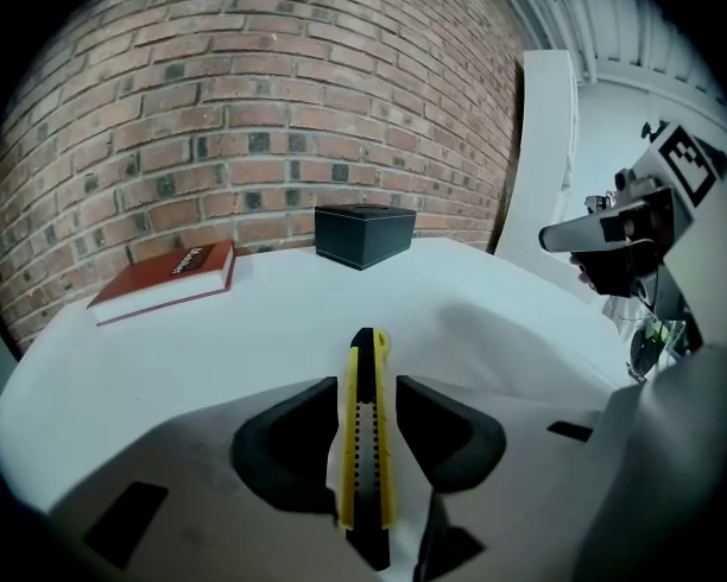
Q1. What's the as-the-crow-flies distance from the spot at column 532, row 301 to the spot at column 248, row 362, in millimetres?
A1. 435 millimetres

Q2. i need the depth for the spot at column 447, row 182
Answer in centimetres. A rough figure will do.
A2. 54 centimetres

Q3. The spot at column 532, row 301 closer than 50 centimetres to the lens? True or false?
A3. true

